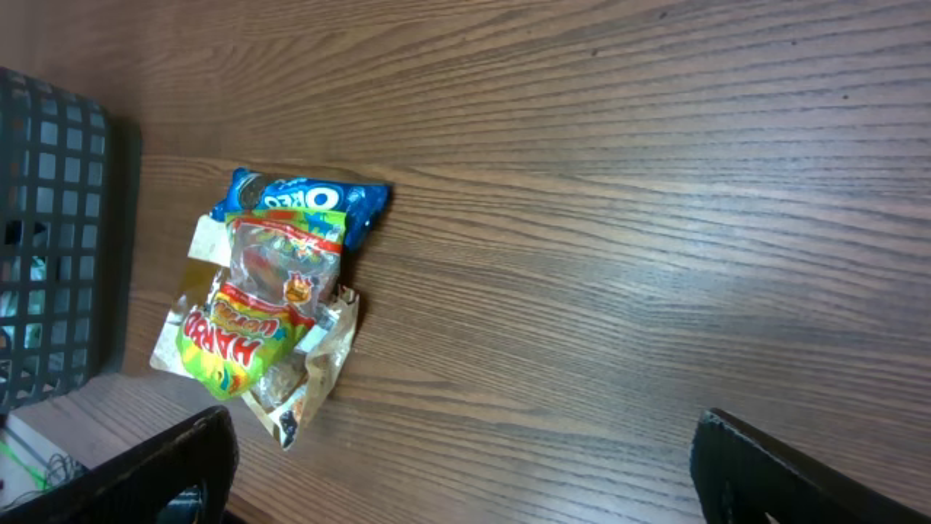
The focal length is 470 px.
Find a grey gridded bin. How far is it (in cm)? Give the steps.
Pixel: (69, 150)
Opposite edges: (70, 93), (70, 389)
Size in the image = 389 - 93 = 296 px
Real size: about 34.5 cm
Depth = focal length * real size / size in the image = 470 * 34.5 / 296 = 54.8 cm
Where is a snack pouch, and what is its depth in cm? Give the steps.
Pixel: (240, 332)
Opposite edges: (217, 398), (295, 211)
Size in the image = sqrt((295 - 217)^2 + (398 - 211)^2) = 203 px
Real size: about 15.8 cm
Depth = focal length * real size / size in the image = 470 * 15.8 / 203 = 36.6 cm
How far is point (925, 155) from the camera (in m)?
0.238
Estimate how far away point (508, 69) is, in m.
0.350
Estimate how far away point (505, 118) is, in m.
0.350
